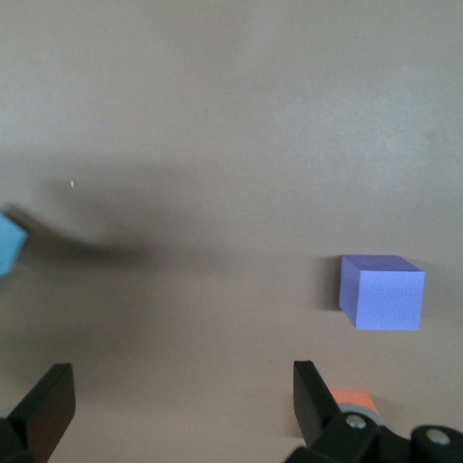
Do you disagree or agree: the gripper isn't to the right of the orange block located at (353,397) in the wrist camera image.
agree
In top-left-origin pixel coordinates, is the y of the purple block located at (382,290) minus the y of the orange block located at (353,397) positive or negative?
negative
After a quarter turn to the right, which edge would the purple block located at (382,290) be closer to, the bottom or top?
bottom
